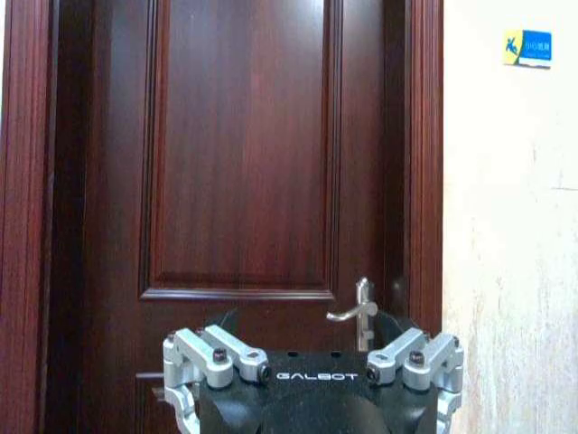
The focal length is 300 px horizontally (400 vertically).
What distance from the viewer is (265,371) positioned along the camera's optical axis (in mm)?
122

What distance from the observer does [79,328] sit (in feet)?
1.925

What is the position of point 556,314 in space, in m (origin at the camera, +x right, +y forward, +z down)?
(0.557, 0.615, 0.148)

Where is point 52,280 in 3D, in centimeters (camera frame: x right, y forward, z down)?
(-43.1, 52.2, 8.1)

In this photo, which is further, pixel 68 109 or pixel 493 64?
pixel 493 64

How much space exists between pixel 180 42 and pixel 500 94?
2.301 feet

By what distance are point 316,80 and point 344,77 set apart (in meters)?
0.066

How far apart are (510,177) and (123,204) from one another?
0.821 metres

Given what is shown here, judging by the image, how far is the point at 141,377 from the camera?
610mm

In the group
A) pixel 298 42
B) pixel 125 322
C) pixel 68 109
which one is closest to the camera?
pixel 68 109

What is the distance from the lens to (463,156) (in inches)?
23.90

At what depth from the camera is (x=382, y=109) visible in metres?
0.687

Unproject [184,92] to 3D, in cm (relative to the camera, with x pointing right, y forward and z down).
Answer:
(-23.9, 64.5, -21.1)

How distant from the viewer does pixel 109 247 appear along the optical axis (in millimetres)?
611

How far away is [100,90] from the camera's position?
2.021 feet

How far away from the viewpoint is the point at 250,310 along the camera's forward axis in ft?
2.093

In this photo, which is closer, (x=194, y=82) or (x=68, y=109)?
(x=68, y=109)

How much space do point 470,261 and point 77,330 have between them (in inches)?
31.57

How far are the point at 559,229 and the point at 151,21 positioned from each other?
0.945 metres

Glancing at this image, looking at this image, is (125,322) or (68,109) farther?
(125,322)

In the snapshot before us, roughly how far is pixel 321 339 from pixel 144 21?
2.139 ft

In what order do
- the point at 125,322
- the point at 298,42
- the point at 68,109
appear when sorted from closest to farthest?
the point at 68,109, the point at 125,322, the point at 298,42

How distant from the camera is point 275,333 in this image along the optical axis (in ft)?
2.110
